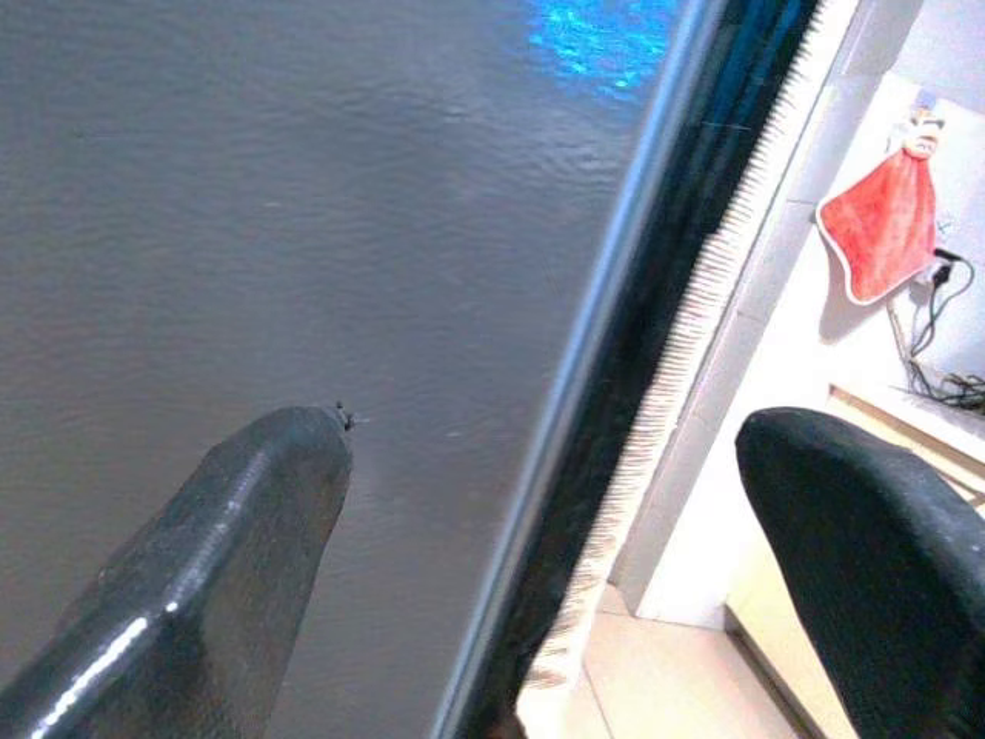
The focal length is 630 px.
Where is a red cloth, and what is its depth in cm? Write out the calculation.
Position in the image: (878, 224)
Endpoints: (858, 184), (917, 272)
Size in pixels = √((917 − 858)² + (272 − 184)²) = 106 px
Real size ≈ 19.5 cm
Distance from the camera = focal length × real size / size in pixels = 630 × 19.5 / 106 = 115.9 cm
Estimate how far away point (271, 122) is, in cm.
12.1
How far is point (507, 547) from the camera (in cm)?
17.3
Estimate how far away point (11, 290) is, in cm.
12.4
